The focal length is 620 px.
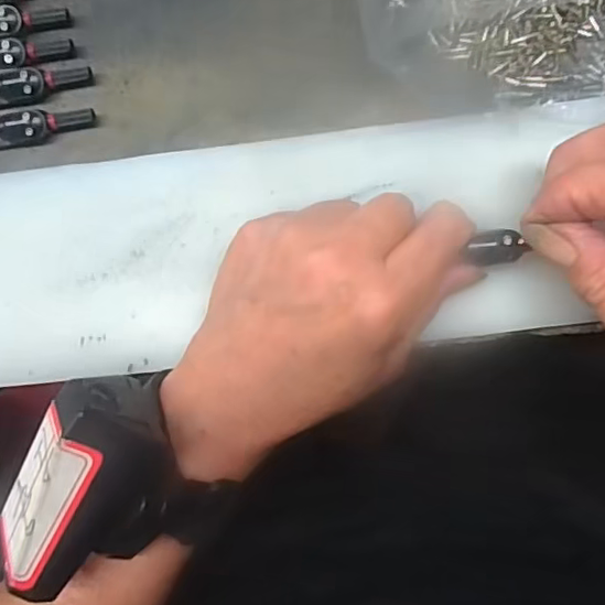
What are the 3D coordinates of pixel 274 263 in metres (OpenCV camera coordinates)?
(-0.010, -0.014, 0.218)

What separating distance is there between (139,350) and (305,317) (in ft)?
0.297

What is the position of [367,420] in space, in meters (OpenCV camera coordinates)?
(0.032, 0.058, 0.316)

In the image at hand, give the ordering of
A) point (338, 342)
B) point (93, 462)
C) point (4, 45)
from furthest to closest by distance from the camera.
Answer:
point (4, 45)
point (338, 342)
point (93, 462)

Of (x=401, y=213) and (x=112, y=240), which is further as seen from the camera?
(x=112, y=240)

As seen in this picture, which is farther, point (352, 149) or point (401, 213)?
point (352, 149)

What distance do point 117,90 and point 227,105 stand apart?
0.169ft

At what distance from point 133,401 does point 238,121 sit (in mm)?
140

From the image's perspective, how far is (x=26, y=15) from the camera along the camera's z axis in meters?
0.265

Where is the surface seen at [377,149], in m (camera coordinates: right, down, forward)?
(0.031, -0.065, 0.261)

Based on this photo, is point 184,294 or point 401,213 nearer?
point 401,213

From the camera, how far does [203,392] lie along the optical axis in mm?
225

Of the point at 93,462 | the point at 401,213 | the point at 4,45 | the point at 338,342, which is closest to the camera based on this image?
the point at 93,462

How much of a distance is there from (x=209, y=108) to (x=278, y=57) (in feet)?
0.127

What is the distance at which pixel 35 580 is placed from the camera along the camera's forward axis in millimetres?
193

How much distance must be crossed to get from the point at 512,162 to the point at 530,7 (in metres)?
0.070

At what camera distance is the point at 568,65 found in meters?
0.272

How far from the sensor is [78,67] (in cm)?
26.9

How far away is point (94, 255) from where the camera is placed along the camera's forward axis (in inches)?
10.30

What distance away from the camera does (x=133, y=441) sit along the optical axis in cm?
18.7

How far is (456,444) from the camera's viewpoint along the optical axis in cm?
32.2

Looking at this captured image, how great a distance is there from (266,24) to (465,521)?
0.837 ft

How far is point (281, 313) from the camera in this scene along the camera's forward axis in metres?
0.215
